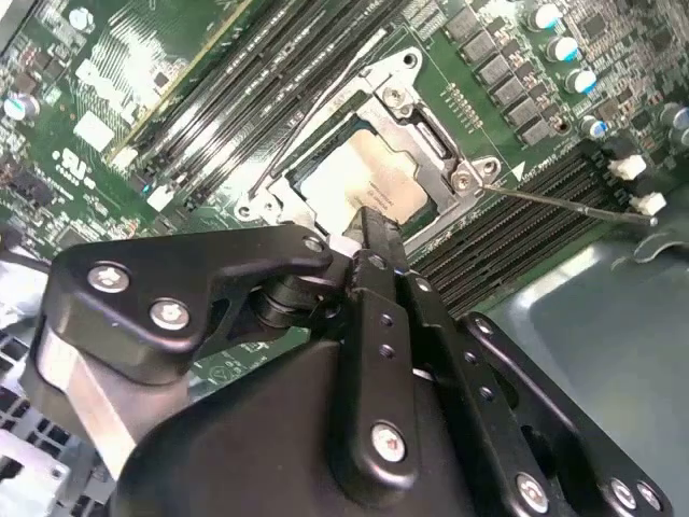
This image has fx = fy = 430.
How far into the scene is the spot at pixel [432, 182], counting from the camera?
=> about 18.1 cm
How far away does the spot at pixel [596, 94] sit from the point where this was shot?
=> about 17.2 cm
From the camera, how far is the spot at pixel [127, 411]?
=> about 6.3 cm
40 cm — is the spot at pixel [470, 80] closer than that to the camera?
=> yes
